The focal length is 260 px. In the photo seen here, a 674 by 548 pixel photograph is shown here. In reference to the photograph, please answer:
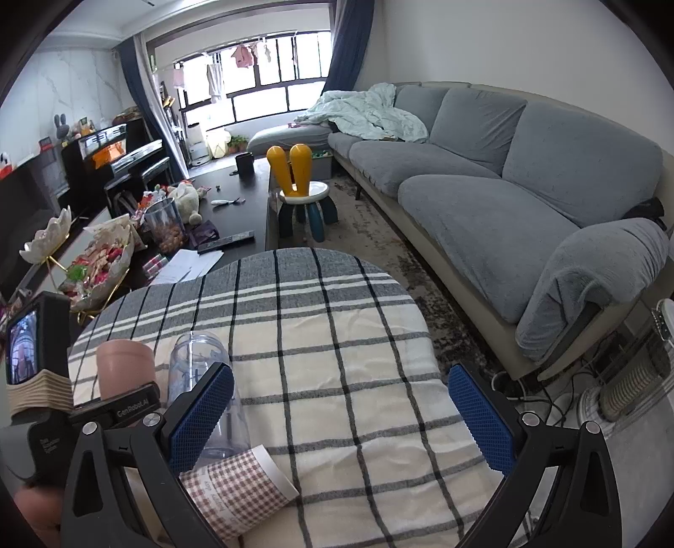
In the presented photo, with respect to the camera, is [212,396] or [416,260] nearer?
[212,396]

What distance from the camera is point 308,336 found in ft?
0.953

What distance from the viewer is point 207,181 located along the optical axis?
3.770 feet

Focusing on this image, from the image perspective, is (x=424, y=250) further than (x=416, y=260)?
No

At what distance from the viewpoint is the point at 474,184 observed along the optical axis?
0.836 meters

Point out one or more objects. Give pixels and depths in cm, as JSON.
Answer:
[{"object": "grey sofa", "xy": [527, 190], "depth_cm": 85.9}, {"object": "checked paper cup", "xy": [240, 489], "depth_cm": 12.8}, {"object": "cloth", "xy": [337, 337], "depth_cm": 28.7}]

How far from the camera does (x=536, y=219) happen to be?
632mm

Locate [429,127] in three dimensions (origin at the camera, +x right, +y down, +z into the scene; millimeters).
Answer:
(636, -1160, 1517)

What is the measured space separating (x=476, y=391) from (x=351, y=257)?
1.068 ft

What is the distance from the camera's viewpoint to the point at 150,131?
2.078 m

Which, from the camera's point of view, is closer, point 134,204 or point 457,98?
point 457,98

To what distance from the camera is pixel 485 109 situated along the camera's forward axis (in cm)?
102.0

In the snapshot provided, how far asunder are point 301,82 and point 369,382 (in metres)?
4.723

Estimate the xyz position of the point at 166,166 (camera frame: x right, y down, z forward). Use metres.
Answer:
(-1.976, -1.408, 2.213)

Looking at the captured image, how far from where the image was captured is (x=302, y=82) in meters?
3.276

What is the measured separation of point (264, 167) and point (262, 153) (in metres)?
1.070

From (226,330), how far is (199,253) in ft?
1.310

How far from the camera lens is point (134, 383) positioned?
18.1 centimetres
